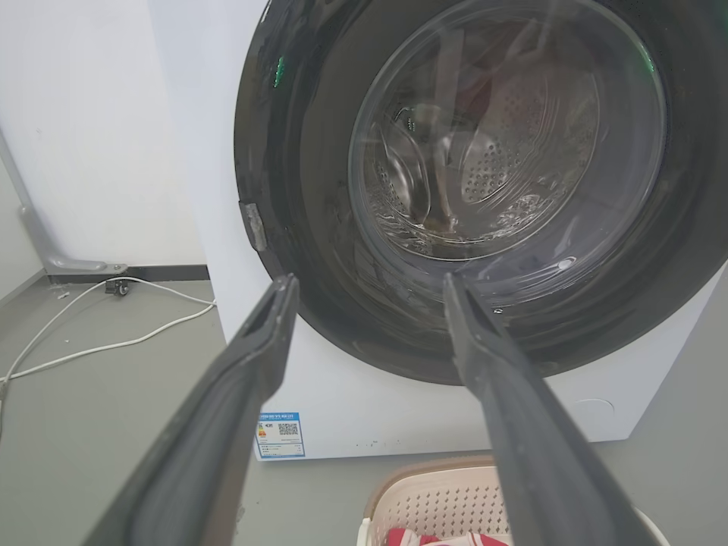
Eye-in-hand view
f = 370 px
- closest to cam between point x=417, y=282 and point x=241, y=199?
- Point x=241, y=199
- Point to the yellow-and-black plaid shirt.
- No yellow-and-black plaid shirt in this image
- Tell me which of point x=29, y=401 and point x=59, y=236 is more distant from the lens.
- Point x=59, y=236
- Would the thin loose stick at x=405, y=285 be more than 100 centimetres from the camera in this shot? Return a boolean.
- Not in this picture
